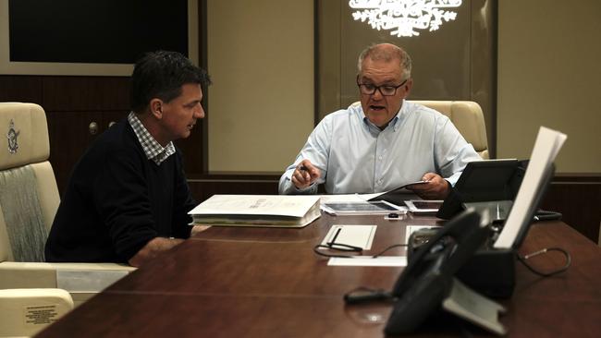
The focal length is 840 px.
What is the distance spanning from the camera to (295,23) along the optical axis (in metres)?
5.52

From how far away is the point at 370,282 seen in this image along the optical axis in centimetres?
165

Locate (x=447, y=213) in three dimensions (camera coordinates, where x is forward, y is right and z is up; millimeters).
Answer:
(2449, 431, -131)

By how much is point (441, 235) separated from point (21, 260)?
63.6 inches

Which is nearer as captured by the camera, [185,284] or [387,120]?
[185,284]

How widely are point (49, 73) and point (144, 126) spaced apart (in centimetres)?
217

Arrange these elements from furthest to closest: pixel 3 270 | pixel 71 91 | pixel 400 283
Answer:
pixel 71 91
pixel 3 270
pixel 400 283

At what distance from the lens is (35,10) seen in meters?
4.51

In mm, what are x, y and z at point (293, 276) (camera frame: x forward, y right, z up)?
(1721, -14, -221)

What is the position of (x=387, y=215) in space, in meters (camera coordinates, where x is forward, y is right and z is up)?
(2.58, 0.27, -0.14)

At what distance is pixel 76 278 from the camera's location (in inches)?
88.8

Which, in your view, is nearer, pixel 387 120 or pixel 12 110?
pixel 12 110

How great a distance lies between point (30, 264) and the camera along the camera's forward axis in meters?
2.31

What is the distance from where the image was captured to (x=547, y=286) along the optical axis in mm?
1626

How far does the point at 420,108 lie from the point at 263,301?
87.0 inches

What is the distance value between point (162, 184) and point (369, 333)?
1522 mm

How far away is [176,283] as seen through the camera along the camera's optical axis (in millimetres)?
1657

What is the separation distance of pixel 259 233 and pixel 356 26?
332cm

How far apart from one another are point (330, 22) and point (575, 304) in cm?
414

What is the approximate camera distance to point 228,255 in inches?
77.4

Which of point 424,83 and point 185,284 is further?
point 424,83

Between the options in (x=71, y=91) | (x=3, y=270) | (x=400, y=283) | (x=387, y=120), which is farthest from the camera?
(x=71, y=91)

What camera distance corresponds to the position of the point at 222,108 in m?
5.66
